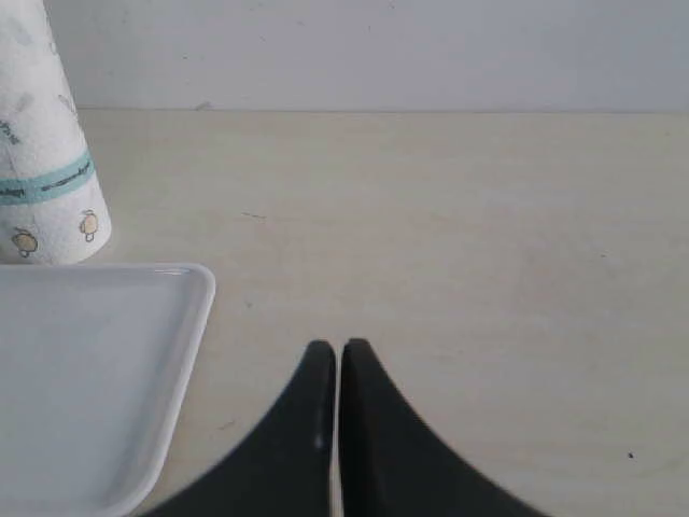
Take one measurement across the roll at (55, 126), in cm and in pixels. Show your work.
Real size ~ 15.9 cm
Edge pixels: (55, 49), (55, 263)
Apparent size = 263 - 49 = 214 px
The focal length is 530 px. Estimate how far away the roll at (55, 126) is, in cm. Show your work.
Depth = focal length * real size / apparent size = 530 * 15.9 / 214 = 39.4 cm
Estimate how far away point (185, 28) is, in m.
0.612
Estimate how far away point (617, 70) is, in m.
0.604
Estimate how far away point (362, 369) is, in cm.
10.1
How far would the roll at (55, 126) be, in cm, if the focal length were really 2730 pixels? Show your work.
Depth = focal length * real size / apparent size = 2730 * 15.9 / 214 = 202.8 cm
